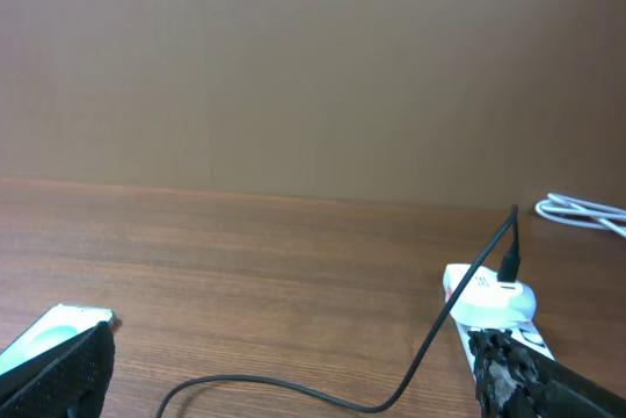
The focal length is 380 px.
With the gripper as reference, the phone sits to the left.
Along the gripper's pointing direction, the phone lies ahead of the fingertips by 8 inches.
